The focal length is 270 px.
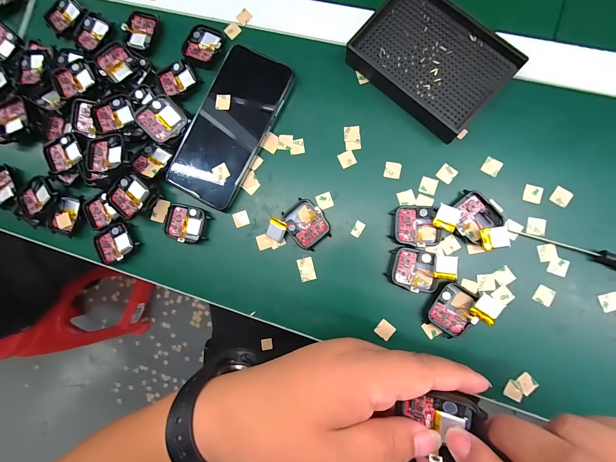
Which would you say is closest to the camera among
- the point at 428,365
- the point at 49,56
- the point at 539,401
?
the point at 428,365

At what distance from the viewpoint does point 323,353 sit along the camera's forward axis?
0.157 metres

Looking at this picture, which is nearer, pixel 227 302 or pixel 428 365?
pixel 428 365

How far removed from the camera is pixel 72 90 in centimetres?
29.2

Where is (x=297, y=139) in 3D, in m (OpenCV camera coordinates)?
(-0.011, -0.096, 0.287)

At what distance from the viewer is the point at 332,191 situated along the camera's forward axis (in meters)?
0.279

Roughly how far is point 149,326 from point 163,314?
0.070 meters

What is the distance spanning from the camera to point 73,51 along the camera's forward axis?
325 mm

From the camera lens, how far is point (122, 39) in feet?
1.000

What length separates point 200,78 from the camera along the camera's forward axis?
11.75 inches

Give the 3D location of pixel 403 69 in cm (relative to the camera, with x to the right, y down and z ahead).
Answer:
(9.2, -15.6, 26.3)

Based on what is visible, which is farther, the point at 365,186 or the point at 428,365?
the point at 365,186

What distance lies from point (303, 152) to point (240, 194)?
81mm

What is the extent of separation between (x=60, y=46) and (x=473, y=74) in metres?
0.457

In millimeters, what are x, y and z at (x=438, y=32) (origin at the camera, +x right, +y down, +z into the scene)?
(124, -189, 261)

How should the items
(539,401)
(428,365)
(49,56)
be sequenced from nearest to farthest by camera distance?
1. (428,365)
2. (539,401)
3. (49,56)

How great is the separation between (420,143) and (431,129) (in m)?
0.018

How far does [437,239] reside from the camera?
25.6 centimetres

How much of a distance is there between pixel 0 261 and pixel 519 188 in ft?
2.843

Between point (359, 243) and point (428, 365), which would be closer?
point (428, 365)

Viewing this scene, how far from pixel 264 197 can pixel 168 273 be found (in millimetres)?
135

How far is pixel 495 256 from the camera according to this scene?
10.04 inches

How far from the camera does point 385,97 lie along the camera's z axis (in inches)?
10.92
